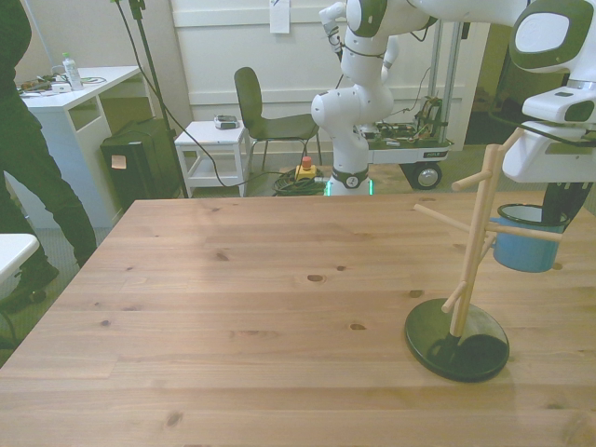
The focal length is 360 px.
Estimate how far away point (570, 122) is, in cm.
43.1
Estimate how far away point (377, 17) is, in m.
0.73
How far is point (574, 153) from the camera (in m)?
0.47
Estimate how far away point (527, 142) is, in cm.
45.6
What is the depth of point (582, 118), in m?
0.43
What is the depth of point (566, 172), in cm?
47.7
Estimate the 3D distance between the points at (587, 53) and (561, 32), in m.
0.04
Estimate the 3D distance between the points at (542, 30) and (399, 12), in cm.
35.6
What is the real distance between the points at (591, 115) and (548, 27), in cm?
12.5
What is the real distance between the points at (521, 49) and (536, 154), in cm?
14.8
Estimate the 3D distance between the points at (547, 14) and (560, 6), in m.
0.01
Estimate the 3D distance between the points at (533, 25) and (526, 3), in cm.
16.6
